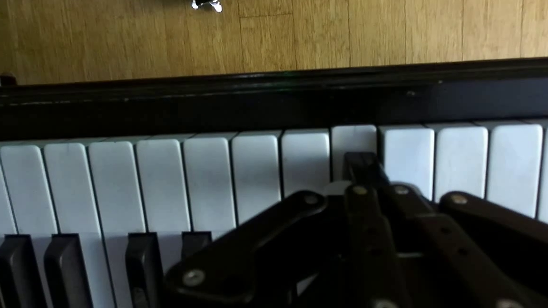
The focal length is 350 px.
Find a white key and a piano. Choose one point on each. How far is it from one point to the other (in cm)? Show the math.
White key: at (255, 144), depth ≈ 16.5 cm
Piano: at (155, 158), depth ≈ 16.9 cm
Offset in the image plane ≈ 4.9 cm
Depth offset = 16.9 - 16.5 = 0.4 cm
Total distance = √(offset in the image plane² + depth offset²) = √(4.9² + 0.4²) = 4.9 cm
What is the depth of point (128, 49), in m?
0.926
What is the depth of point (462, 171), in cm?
16.0
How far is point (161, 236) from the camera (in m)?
0.178
